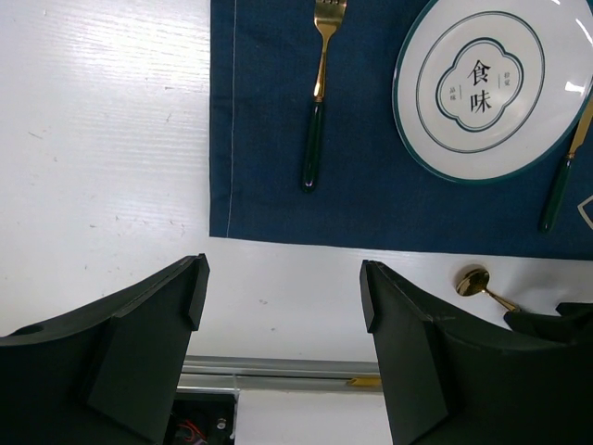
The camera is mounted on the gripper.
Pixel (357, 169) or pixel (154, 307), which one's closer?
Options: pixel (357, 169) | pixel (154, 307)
pixel (154, 307)
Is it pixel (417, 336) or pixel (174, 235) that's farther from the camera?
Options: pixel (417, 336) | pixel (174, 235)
pixel (174, 235)
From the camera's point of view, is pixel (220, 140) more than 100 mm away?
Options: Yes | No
Yes
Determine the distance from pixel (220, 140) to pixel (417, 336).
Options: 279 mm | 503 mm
279 mm
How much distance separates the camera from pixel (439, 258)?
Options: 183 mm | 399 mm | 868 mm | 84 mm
399 mm
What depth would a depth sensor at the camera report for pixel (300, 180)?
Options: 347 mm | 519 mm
347 mm
